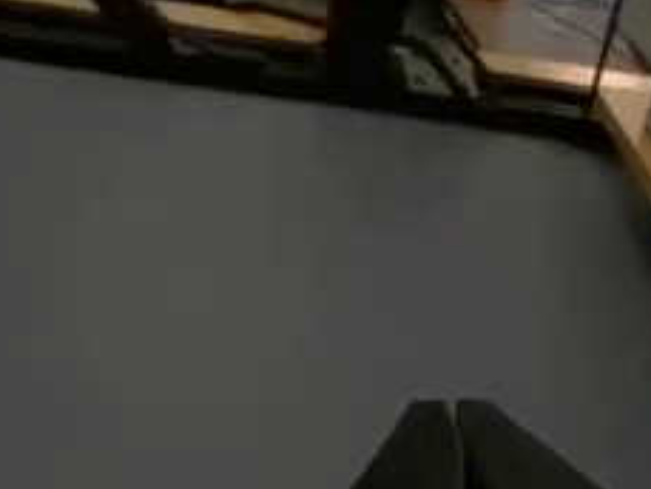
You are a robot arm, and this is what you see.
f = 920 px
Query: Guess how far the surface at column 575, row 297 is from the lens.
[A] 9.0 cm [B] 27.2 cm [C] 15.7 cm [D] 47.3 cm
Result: [D] 47.3 cm
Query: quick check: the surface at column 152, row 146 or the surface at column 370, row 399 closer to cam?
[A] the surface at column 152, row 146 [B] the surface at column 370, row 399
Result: [B] the surface at column 370, row 399
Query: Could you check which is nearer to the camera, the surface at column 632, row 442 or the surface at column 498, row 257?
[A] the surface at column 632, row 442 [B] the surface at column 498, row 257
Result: [A] the surface at column 632, row 442
